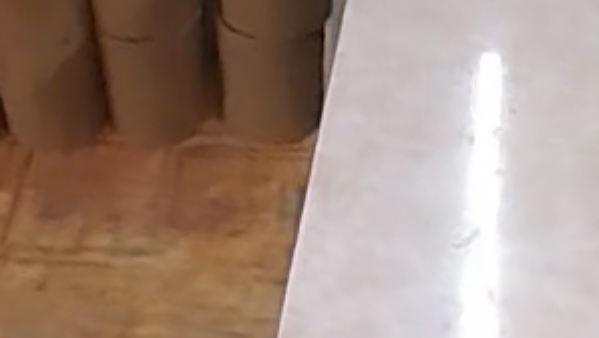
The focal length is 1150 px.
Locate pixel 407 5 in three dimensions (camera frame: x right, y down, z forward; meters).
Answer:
(0.059, -0.091, 0.642)

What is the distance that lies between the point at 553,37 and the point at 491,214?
0.448 feet

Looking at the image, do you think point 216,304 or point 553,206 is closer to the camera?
point 553,206

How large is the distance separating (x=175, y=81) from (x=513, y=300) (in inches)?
18.93

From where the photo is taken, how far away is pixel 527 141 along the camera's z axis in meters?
0.55

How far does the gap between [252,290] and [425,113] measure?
296 mm

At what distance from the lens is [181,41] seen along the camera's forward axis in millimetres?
898

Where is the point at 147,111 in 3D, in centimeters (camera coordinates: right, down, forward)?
(-12.4, -4.7, 92.8)

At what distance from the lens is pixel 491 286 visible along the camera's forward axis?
1.617ft

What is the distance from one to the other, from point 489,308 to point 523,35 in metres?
0.19

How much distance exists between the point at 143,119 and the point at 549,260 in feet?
1.64

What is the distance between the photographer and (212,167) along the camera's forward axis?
930 millimetres

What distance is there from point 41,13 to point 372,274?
0.45 meters

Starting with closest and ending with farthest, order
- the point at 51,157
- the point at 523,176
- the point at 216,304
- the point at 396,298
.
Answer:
the point at 396,298 → the point at 523,176 → the point at 216,304 → the point at 51,157

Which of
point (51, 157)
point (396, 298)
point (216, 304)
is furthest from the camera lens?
point (51, 157)

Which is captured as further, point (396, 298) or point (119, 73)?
point (119, 73)

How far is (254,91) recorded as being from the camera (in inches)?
36.00

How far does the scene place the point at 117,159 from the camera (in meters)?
0.94

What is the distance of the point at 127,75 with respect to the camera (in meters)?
0.90

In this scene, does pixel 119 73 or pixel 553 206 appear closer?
pixel 553 206

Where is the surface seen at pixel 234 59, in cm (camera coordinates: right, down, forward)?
(-5.1, -8.6, 89.6)

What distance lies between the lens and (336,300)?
49.0 cm

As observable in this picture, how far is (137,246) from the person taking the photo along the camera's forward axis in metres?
0.87
